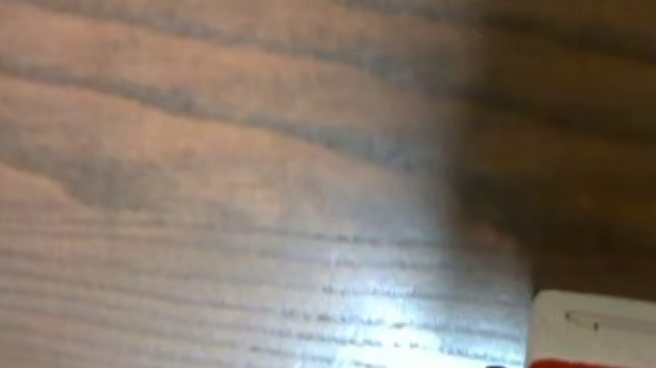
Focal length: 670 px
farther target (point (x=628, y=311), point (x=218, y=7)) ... point (x=218, y=7)
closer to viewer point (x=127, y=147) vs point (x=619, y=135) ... point (x=619, y=135)
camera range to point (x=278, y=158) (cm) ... 13.0
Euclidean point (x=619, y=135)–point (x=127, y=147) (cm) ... 9.4
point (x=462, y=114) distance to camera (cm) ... 11.7
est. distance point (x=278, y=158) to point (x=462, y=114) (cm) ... 3.6
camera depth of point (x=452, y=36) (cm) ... 11.6
